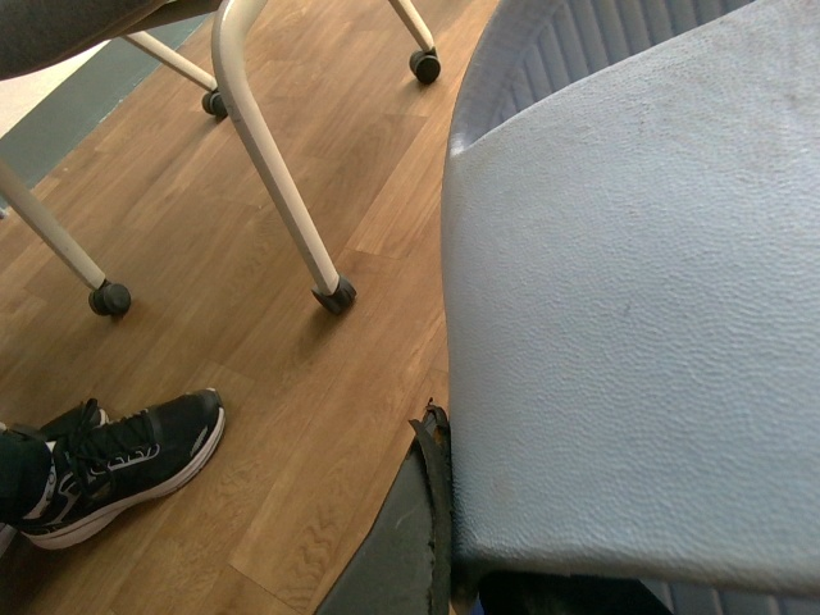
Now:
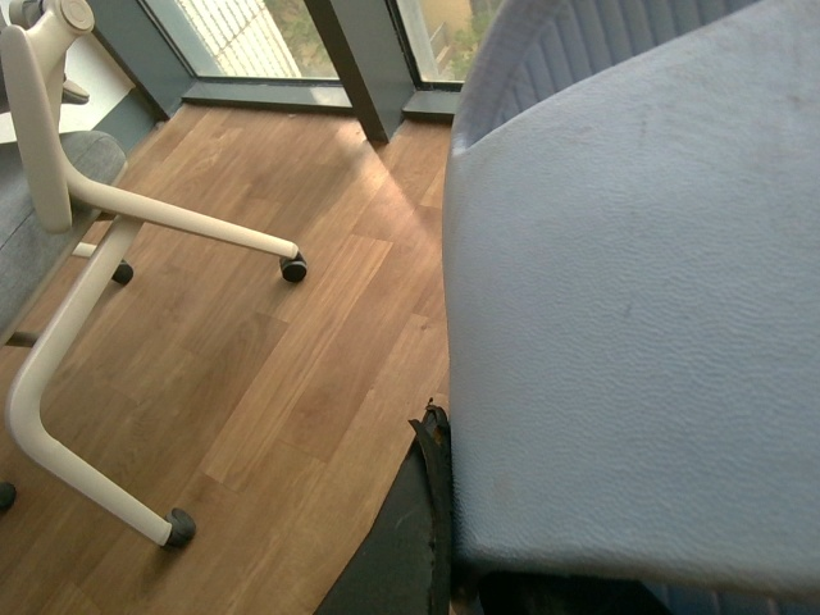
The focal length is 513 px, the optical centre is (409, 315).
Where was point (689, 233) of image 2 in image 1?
moved
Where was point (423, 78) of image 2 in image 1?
hidden
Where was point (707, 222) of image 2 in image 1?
moved
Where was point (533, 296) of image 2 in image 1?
moved
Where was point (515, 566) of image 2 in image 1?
on the gripper
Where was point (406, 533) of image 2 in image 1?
on the gripper
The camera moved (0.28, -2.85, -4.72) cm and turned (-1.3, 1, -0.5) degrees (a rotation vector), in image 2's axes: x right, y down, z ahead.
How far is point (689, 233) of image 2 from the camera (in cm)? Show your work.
Same point in image 1: it moved, so can't triangulate
Depth by eye ≈ 6.0 cm
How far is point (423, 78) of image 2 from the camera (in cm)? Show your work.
Same point in image 1: hidden, so can't triangulate
Depth by eye ≈ 113.0 cm
